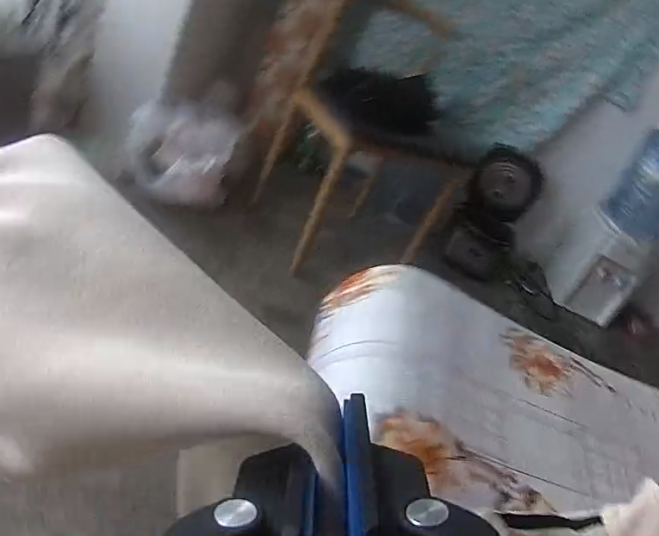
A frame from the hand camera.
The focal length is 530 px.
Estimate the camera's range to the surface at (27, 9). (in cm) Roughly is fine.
103

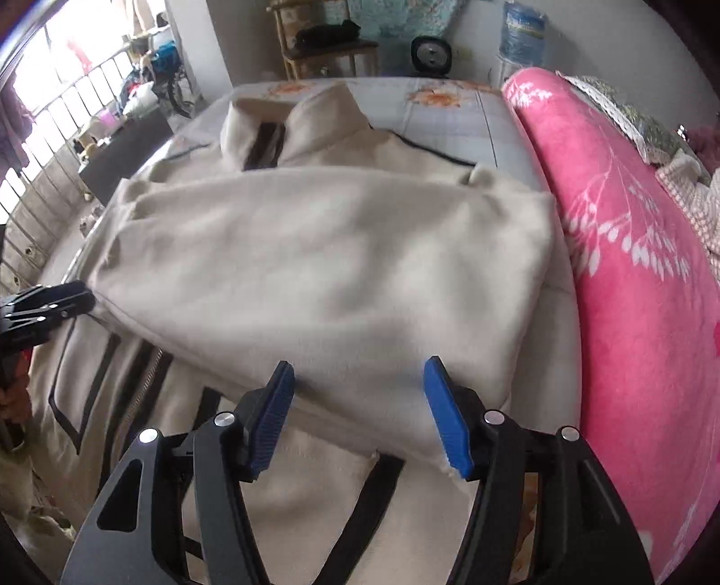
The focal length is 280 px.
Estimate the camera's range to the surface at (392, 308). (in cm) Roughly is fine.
15

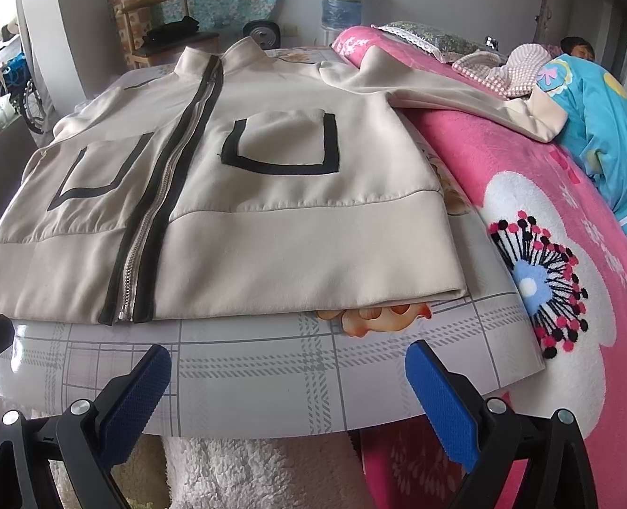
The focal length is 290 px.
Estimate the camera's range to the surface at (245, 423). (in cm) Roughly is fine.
14

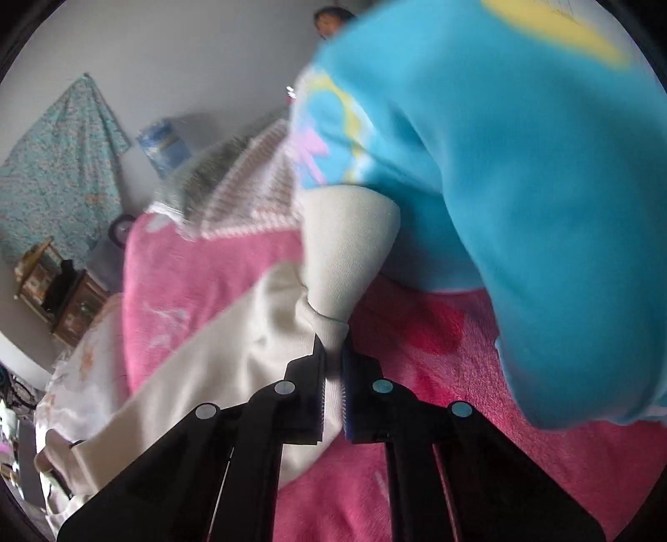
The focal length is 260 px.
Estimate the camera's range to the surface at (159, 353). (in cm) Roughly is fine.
22

